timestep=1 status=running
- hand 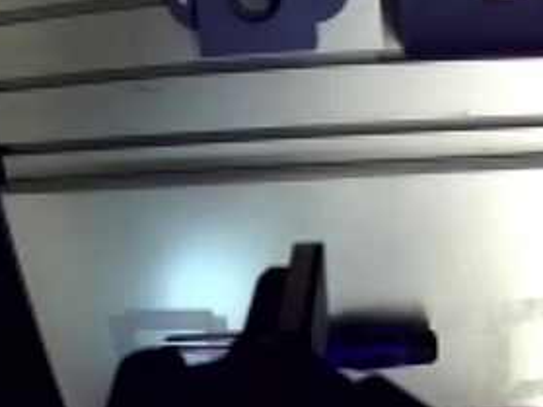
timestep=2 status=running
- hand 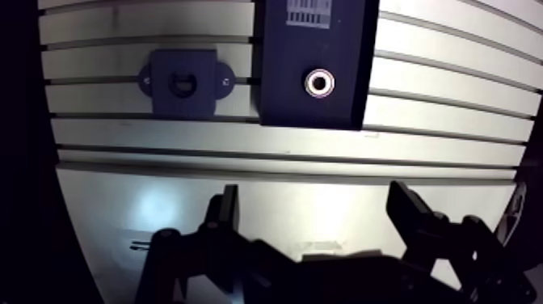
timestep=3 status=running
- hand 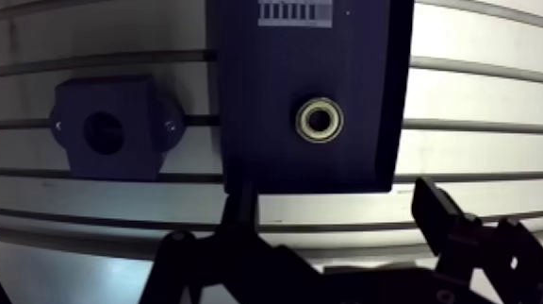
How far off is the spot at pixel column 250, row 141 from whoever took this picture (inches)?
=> From the viewpoint of this photo, the spot at pixel column 250, row 141 is 11 in away.
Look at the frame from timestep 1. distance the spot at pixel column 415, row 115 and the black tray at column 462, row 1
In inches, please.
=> Measured in 3D, the distance from the spot at pixel column 415, row 115 to the black tray at column 462, row 1 is 3 in.
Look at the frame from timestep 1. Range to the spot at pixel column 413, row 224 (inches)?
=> The photo places the spot at pixel column 413, row 224 at a depth of 20 in.
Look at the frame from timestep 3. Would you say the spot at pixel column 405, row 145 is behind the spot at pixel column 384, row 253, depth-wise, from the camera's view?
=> No.
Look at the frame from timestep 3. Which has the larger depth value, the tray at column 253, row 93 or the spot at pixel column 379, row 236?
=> Depth comparison of the tray at column 253, row 93 and the spot at pixel column 379, row 236: the farther is the spot at pixel column 379, row 236.
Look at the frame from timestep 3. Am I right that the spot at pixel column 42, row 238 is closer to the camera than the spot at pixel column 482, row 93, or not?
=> No.
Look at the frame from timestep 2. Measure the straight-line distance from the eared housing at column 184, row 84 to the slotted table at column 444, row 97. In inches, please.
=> Straight-line distance, the eared housing at column 184, row 84 to the slotted table at column 444, row 97: 14 in.
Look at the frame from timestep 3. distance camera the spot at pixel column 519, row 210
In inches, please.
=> The depth of the spot at pixel column 519, row 210 is 12 in.
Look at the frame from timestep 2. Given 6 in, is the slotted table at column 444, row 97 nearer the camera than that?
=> No.
